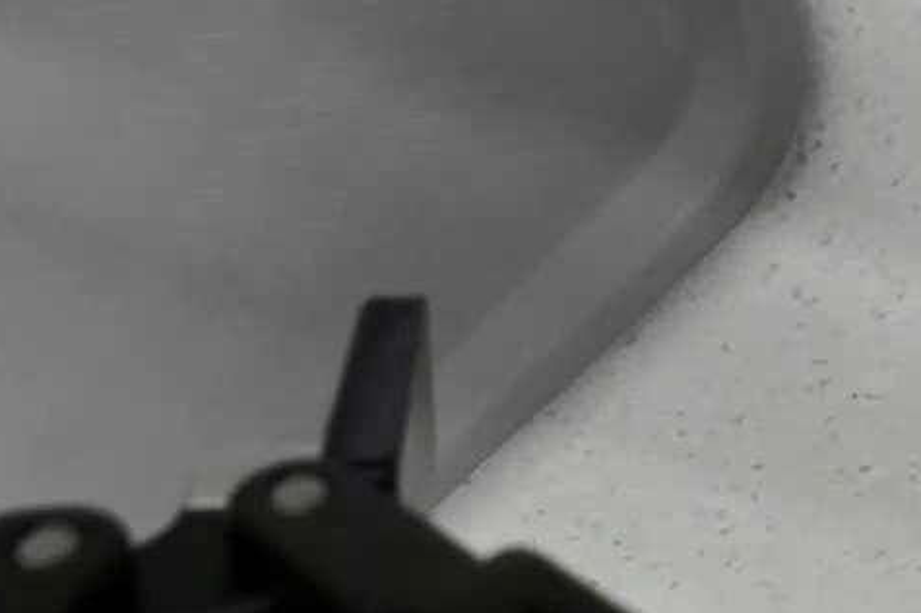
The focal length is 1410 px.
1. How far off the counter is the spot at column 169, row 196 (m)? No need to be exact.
It's 0.00 m up.
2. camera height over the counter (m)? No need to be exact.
The camera is at 0.30 m.
